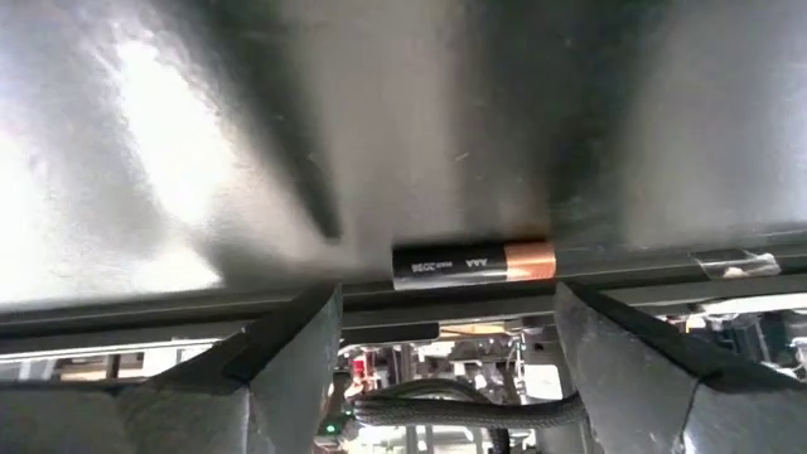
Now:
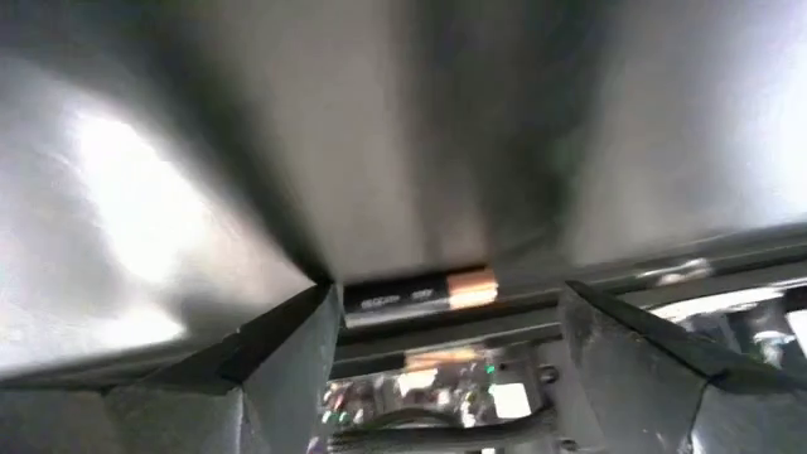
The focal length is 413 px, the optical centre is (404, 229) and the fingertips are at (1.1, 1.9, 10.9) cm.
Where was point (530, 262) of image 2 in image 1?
[590, 240]
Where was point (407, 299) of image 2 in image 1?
[461, 266]
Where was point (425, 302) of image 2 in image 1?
[479, 271]
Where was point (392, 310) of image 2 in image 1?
[443, 277]
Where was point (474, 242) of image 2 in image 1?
[530, 215]
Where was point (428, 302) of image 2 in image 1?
[482, 271]
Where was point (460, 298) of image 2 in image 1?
[518, 270]
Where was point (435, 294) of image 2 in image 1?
[491, 264]
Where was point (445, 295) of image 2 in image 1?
[502, 266]
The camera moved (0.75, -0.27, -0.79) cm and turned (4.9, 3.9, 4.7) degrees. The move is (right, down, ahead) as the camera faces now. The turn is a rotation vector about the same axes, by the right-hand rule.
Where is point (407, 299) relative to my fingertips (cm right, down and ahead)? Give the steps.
Same point in image 1: (461, 266)
Lens distortion: small
Without the rotation = (461, 266) rotated by (-4.9, -3.9, -4.7) degrees = (437, 298)
Parallax in x = 437 - 407 = 30 px
Pixels from centre = 437 - 404 = 33 px
Depth = (focal length × move right - pixels from centre × move ahead) / parallax = (413 × 0.75 - 33 × (-0.79)) / 30 = (309.75 - (-26.07)) / 30 = 335.82 / 30 = 11.2 cm
Right of the camera = (x - centre x) × depth / focal length = (407 - 404) × 11.2 / 413 = 0.1 cm
Down from the camera = (y - centre y) × depth / focal length = (299 - 229) × 11.2 / 413 = 1.9 cm
From the fingertips = (right, down, depth) - fingertips = (0.1, 1.9, 11.2) - (1.1, 1.9, 10.9) = (-1.0, 0.0, 0.3) cm
If I closed now, would that point be between the fingertips? yes
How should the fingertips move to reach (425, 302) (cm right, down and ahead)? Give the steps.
Same point in image 1: (479, 271)
Lens distortion: small
Without the rotation = (479, 271) rotated by (-4.9, -3.9, -4.7) degrees = (456, 301)
Parallax in x = 456 - 425 = 31 px
Pixels from centre = 456 - 404 = 52 px
Depth = (focal length × move right - pixels from centre × move ahead) / parallax = (413 × 0.75 - 52 × (-0.79)) / 31 = (309.75 - (-41.08)) / 31 = 350.83 / 31 = 11.3 cm
Right of the camera = (x - centre x) × depth / focal length = (425 - 404) × 11.3 / 413 = 0.6 cm
Down from the camera = (y - centre y) × depth / focal length = (302 - 229) × 11.3 / 413 = 2.0 cm
From the fingertips = (right, down, depth) - fingertips = (0.6, 2.0, 11.3) - (1.1, 1.9, 10.9) = (-0.5, 0.1, 0.4) cm
If I closed now, would that point be between the fingertips? yes
